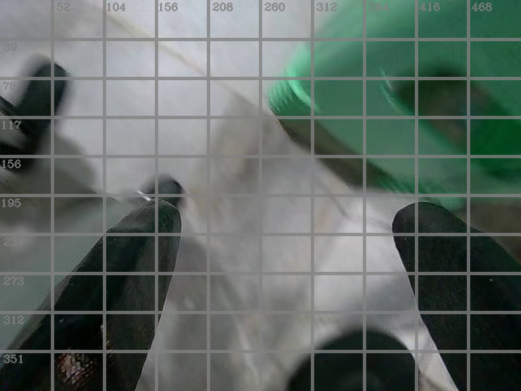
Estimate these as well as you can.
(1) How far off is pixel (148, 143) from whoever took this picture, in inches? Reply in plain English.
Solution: Approximately 23.4 inches.
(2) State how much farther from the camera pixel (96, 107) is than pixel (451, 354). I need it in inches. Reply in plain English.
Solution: My estimate is 19.8 inches.
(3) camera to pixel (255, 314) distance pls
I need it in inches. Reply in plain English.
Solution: It's roughly 25.9 inches from the lens.
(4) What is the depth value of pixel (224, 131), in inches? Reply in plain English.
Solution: The depth is 24.0 inches.
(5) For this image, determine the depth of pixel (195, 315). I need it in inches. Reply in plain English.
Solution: Around 25.2 inches.
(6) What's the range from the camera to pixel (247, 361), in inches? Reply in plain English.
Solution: Depth: 26.4 inches.
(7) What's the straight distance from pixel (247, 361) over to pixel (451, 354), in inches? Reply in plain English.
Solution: It's about 26.4 inches.
